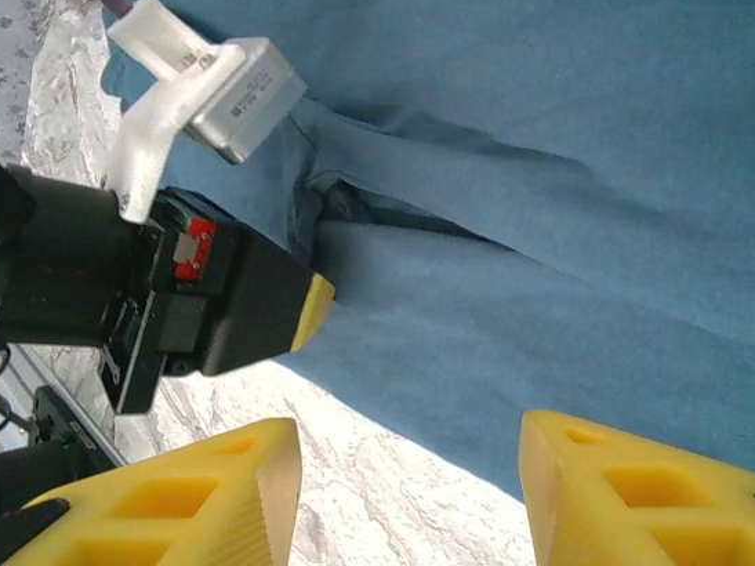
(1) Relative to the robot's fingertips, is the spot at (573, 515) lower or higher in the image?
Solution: Lower.
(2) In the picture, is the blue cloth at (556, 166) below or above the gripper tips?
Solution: Above.
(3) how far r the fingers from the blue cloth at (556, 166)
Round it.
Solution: 14 cm.
